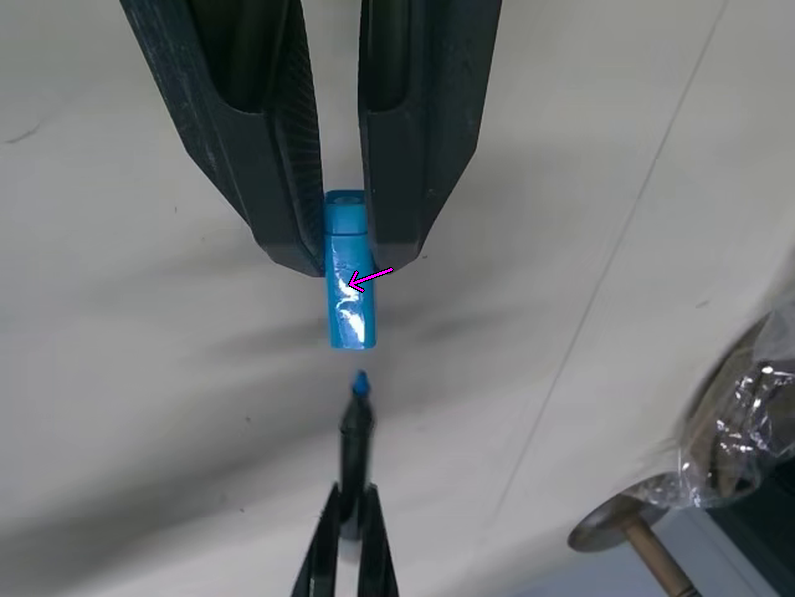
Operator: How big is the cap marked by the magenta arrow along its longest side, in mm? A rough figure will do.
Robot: 35 millimetres
